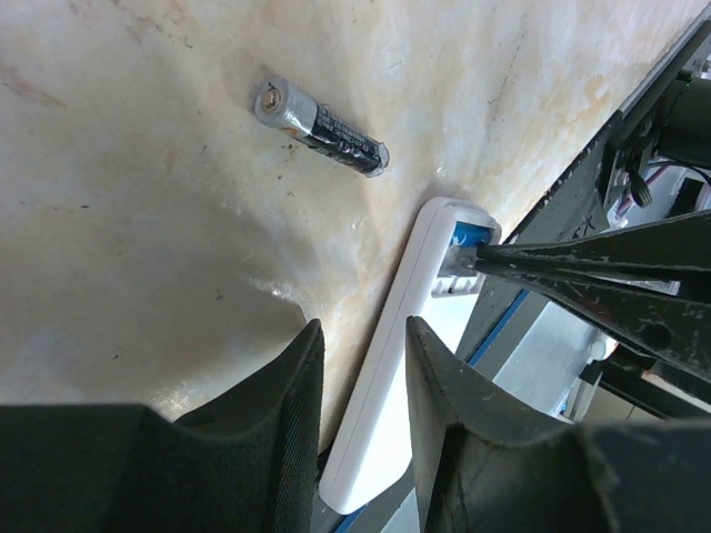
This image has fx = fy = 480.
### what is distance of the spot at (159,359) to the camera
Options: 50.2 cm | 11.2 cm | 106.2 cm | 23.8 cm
11.2 cm

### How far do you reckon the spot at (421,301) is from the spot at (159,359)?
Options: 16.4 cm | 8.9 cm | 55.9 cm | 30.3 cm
8.9 cm

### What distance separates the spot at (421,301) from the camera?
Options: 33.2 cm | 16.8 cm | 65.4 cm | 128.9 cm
16.8 cm

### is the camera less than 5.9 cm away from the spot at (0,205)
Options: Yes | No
No

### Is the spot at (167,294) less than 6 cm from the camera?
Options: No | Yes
No

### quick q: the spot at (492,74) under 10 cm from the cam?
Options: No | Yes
No

